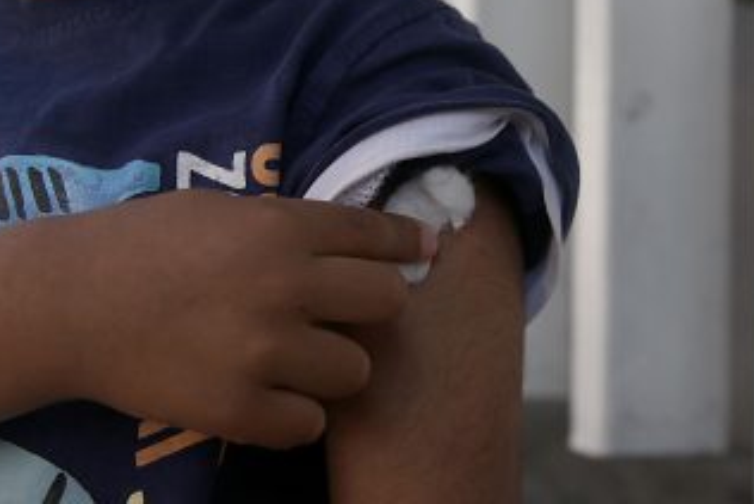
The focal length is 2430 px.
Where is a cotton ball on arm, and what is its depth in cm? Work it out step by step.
Location: (433, 206)
Endpoints: (404, 275), (452, 168)
Apparent span = √((452 - 404)² + (275 - 168)²) = 117 px
True span ≈ 4.3 cm
Distance = focal length × true span / apparent span = 2430 × 4.3 / 117 = 89.3 cm
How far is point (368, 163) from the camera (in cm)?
88.6
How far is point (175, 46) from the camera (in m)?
0.964
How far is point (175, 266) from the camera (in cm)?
84.1
